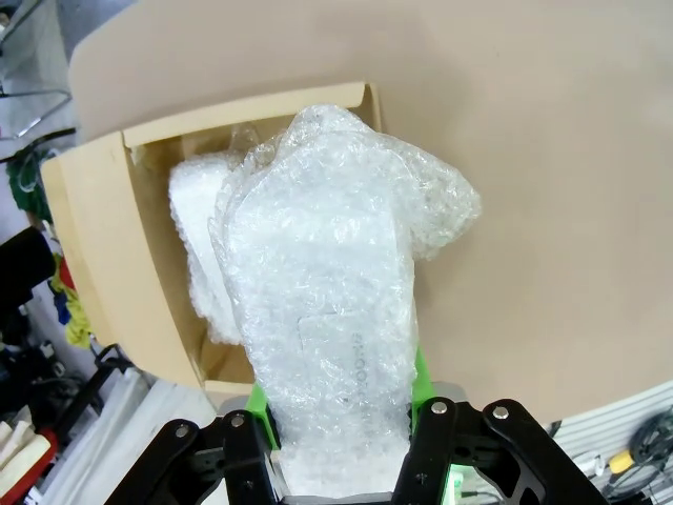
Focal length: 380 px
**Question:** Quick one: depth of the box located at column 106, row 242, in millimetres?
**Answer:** About 310 mm

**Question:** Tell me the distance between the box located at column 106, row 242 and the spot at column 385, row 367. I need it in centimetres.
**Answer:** About 30.9 cm

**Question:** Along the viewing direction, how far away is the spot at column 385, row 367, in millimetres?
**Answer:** About 110 mm

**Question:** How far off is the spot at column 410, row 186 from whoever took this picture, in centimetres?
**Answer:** About 10.6 cm

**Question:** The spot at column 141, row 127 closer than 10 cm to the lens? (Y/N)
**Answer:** N

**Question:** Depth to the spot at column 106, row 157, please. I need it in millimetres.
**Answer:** About 265 mm

